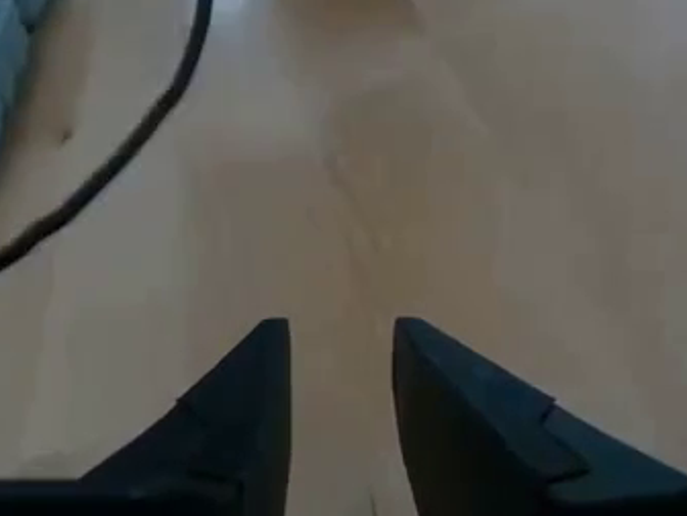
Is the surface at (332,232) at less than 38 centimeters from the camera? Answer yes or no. yes
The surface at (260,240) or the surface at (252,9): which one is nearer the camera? That's the surface at (260,240).
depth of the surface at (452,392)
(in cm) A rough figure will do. It's 8 centimeters away.
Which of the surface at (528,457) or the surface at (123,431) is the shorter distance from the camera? That's the surface at (528,457).
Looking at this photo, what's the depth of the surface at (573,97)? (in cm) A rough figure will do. Approximately 18 centimeters.
